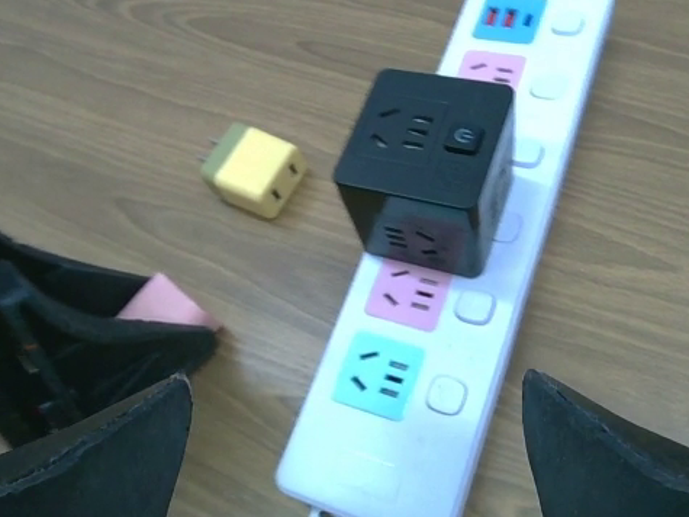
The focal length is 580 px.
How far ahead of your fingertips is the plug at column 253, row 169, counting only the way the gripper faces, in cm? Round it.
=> 18 centimeters.
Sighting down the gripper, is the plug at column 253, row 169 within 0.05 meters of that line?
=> No.
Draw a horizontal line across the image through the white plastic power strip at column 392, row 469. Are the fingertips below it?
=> No.
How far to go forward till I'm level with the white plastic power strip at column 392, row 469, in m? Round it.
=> 0.02 meters.
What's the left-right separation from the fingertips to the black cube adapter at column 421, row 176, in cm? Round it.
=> Right: 2 centimeters.
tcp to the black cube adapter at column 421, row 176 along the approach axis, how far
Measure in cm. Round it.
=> 10 centimeters.
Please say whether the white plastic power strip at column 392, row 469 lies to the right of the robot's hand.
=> Yes.
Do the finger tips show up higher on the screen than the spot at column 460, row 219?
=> No.
